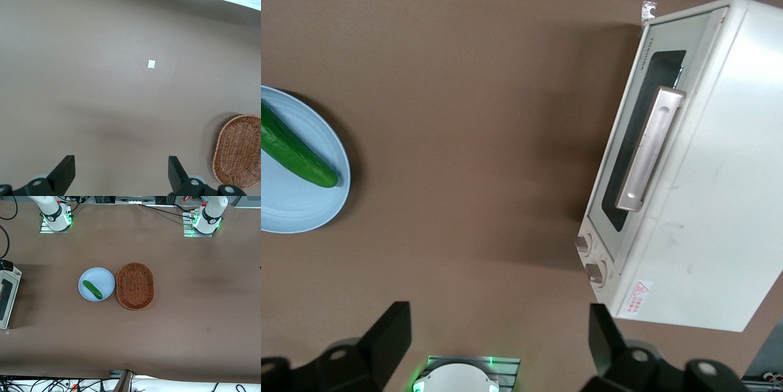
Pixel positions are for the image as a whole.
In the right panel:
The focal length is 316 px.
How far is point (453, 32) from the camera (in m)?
0.429
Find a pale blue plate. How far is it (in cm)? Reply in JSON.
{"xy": [294, 203], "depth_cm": 49.5}
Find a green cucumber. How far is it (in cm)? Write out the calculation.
Position in the image: (297, 152)
Edge pixels: (279, 162), (301, 139)
Apparent size = √((301 - 279)² + (162 - 139)²) = 32 px
Physical size ≈ 4.3 cm
Distance = focal length × physical size / apparent size = 316 × 4.3 / 32 = 42.5 cm
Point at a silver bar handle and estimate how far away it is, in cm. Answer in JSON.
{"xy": [651, 152], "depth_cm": 32.5}
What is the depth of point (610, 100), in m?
0.487
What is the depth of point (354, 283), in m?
0.574
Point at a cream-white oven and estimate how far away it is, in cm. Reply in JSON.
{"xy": [706, 203], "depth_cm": 33.4}
